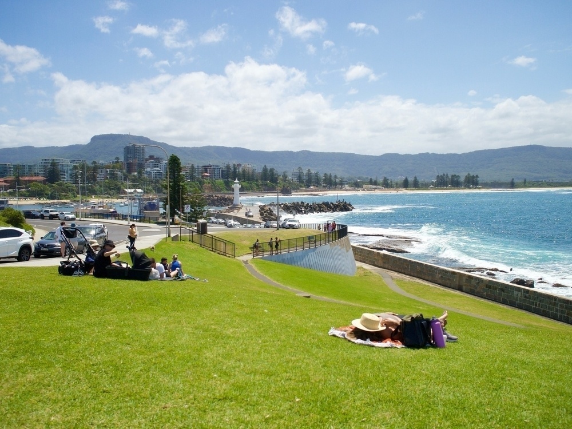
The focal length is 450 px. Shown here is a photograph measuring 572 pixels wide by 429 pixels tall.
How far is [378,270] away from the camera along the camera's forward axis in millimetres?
36750

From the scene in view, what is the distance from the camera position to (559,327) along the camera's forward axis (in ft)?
67.3

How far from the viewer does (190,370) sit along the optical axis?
7055 mm

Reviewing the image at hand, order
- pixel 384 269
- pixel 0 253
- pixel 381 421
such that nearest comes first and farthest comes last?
pixel 381 421, pixel 0 253, pixel 384 269

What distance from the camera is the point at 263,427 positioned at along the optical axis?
18.5 ft

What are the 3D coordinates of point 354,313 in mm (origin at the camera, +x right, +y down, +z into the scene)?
(2033, 2927, 13273)

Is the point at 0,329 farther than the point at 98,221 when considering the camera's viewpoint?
No

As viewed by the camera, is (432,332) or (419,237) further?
(419,237)

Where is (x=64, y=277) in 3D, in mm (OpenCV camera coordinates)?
(-6699, 1893, 13602)

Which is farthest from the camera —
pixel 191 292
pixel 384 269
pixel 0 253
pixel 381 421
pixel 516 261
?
pixel 516 261

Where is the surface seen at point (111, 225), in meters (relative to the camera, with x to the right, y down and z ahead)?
(-19.58, 1.19, 50.59)

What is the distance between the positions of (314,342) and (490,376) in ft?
10.6

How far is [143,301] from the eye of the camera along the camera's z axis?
36.3 feet

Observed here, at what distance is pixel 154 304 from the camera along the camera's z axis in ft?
35.9

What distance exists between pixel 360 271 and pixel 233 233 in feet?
37.1

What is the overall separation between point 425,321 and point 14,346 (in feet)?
25.6

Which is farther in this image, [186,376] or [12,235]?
[12,235]

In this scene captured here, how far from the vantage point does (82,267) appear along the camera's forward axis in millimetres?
14258

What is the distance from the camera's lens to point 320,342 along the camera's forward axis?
29.7ft

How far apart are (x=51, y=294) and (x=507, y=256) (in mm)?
49913

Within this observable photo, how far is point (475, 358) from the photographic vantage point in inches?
353

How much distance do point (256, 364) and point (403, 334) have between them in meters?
3.62

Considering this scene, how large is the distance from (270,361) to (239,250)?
2471cm
